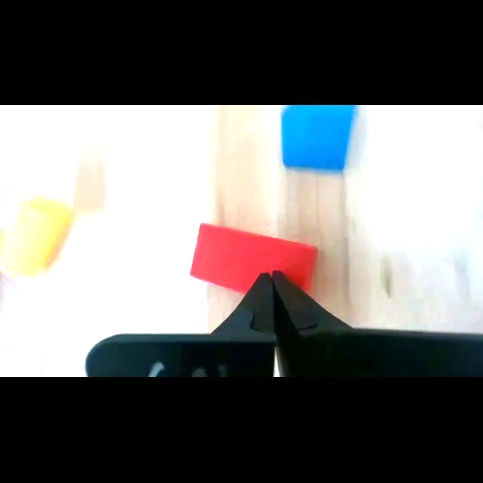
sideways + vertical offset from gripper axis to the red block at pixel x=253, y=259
Left by 0.7 cm and up by 0.9 cm.

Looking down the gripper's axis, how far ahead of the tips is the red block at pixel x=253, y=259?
0.7 cm.

